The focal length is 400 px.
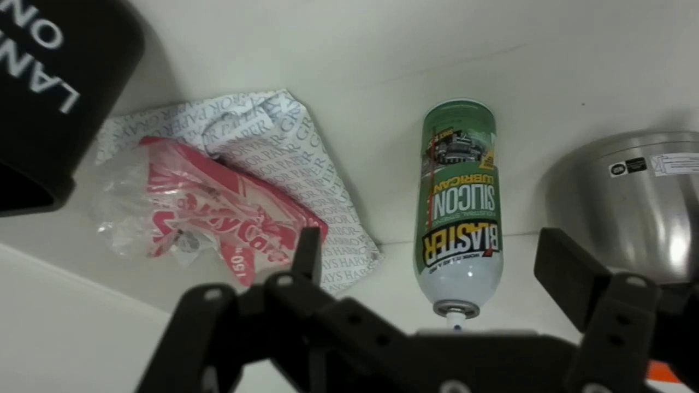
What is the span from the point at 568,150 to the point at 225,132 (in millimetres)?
324

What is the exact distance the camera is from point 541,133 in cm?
37.2

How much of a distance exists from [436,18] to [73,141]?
255mm

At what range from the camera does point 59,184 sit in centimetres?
23.9

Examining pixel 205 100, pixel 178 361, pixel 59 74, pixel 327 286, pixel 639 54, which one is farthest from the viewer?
pixel 327 286

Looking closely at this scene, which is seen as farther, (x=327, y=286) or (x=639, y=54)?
(x=327, y=286)

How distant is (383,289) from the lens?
589 mm

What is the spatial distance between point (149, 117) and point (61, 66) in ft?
0.479

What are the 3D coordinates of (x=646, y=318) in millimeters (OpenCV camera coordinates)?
(67, 28, 92)

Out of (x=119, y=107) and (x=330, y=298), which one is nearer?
(x=330, y=298)

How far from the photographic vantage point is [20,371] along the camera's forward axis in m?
0.418

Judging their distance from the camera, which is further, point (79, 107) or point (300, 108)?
point (300, 108)

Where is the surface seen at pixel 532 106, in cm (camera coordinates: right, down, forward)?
(15.5, -7.9, 34.6)

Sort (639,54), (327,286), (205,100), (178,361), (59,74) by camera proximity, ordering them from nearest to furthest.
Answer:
(178,361), (59,74), (639,54), (205,100), (327,286)

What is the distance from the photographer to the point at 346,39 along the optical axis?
0.313 metres

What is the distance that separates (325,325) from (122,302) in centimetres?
49.1

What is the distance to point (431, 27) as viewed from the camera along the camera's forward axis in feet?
0.966

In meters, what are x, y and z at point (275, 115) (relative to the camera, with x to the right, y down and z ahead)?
(-0.066, -0.071, 0.346)

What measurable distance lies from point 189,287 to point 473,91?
453mm

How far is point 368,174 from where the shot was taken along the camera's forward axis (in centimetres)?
46.2

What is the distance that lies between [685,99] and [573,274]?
28.5cm

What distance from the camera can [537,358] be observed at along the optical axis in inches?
3.46

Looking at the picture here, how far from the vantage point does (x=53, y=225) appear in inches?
16.21
